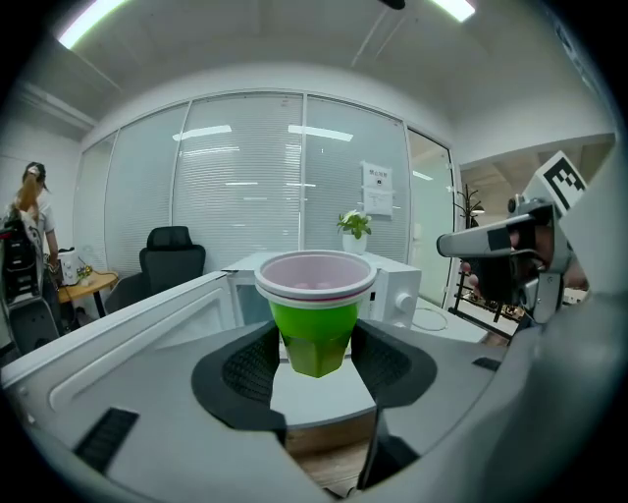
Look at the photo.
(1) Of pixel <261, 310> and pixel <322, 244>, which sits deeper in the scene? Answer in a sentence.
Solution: Seen from the camera, of pixel <261, 310> and pixel <322, 244> the further one is pixel <322, 244>.
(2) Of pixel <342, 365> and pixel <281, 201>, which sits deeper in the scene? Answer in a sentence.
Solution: Seen from the camera, of pixel <342, 365> and pixel <281, 201> the further one is pixel <281, 201>.
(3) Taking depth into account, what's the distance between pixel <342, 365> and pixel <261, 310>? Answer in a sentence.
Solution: The actual distance between pixel <342, 365> and pixel <261, 310> is close to 26 centimetres.
